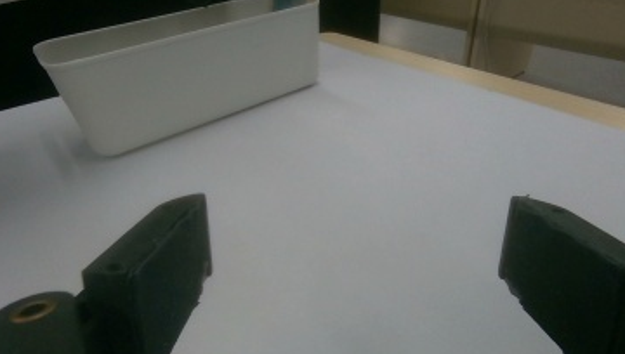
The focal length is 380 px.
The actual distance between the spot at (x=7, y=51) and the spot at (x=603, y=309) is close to 754 mm.
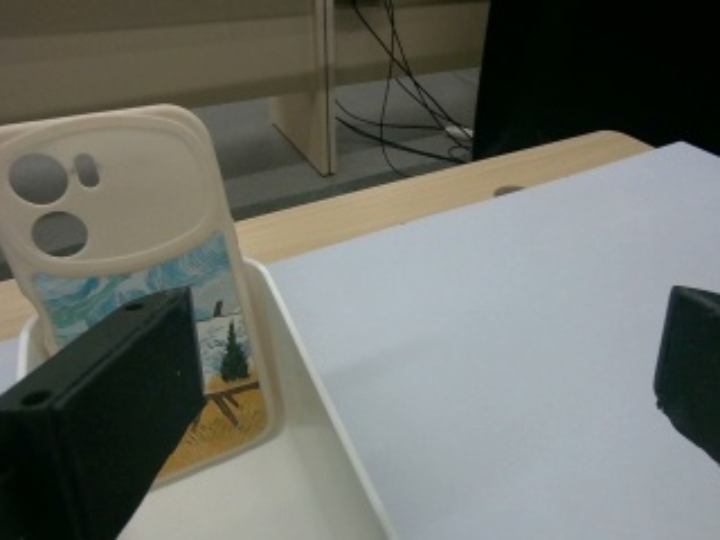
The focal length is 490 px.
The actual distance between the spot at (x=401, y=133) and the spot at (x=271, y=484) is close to 2009 mm.
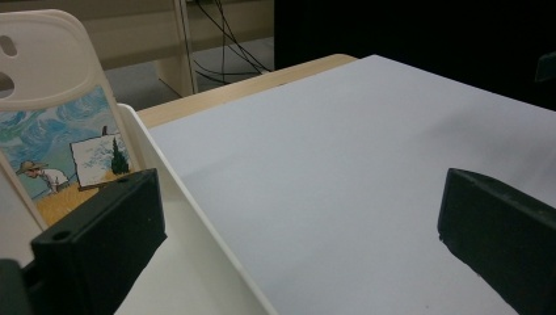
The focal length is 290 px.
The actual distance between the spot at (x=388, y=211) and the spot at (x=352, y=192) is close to 41 mm.
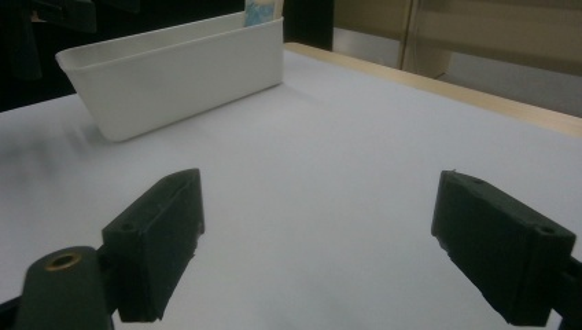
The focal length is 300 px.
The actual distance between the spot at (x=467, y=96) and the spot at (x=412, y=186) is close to 258 mm.
